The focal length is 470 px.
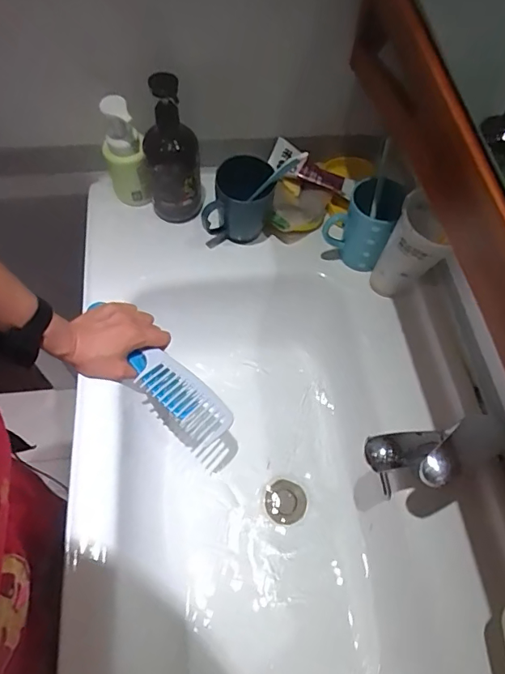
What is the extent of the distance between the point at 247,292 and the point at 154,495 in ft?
1.082

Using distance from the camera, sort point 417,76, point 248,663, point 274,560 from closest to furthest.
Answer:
point 417,76 < point 248,663 < point 274,560

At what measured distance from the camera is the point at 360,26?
548 millimetres

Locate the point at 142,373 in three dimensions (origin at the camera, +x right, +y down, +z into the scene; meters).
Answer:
(-0.143, 0.048, 0.614)

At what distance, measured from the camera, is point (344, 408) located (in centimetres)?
71.8

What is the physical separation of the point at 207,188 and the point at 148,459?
0.441 meters

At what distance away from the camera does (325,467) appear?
0.696m

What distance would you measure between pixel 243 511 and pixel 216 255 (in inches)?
14.99

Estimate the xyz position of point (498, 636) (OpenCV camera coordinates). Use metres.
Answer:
(0.253, 0.308, 0.489)

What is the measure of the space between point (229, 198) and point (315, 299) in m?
0.203

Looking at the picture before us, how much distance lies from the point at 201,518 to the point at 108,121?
55.1 centimetres

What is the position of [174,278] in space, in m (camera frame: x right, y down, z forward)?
(-0.126, -0.094, 0.764)

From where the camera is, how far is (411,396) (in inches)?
26.54

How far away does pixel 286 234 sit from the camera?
72.4cm

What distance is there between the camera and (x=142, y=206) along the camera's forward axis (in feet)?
2.405

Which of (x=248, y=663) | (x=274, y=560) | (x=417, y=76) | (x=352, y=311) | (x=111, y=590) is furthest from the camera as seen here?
(x=352, y=311)

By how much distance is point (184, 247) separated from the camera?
0.747m

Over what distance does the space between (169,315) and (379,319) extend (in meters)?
0.332

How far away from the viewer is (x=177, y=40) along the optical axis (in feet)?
2.245

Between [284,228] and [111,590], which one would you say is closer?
[111,590]

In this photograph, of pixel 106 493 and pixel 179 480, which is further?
pixel 179 480

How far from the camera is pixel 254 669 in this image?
574 millimetres
